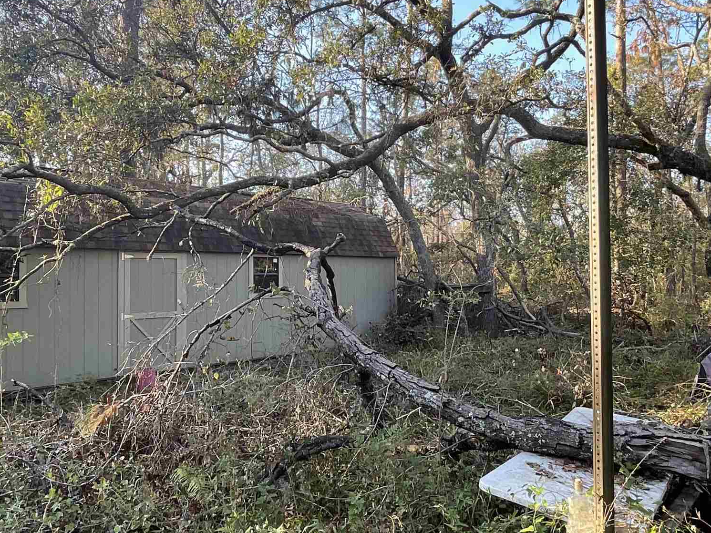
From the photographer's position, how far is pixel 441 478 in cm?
369

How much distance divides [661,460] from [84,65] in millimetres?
10897

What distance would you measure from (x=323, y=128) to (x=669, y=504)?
876 centimetres

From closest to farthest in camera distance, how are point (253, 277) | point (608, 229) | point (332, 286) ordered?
point (608, 229), point (332, 286), point (253, 277)

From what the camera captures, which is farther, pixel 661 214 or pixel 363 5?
pixel 661 214

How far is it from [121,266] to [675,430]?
27.5 ft

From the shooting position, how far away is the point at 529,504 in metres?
2.82

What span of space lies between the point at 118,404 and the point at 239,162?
1079 centimetres

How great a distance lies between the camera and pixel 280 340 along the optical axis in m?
11.1

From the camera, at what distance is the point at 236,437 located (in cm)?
408

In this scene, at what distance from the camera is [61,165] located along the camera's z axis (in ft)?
21.7

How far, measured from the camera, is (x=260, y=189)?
12539mm

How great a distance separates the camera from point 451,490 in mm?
3604

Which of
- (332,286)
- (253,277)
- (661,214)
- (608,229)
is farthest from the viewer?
(253,277)

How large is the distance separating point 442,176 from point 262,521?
7.52 meters

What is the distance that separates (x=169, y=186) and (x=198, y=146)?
6.24 ft

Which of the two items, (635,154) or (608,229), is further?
(635,154)

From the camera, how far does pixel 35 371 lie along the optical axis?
7.98 meters

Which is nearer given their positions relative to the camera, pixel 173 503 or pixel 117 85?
pixel 173 503

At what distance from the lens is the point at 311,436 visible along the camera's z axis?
13.6ft

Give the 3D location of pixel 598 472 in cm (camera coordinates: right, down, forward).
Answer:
(102, 86, 224)

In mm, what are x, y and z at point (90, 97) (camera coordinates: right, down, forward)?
(-3355, -2151, 6728)

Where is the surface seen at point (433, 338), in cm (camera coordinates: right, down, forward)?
(166, 151, 1128)
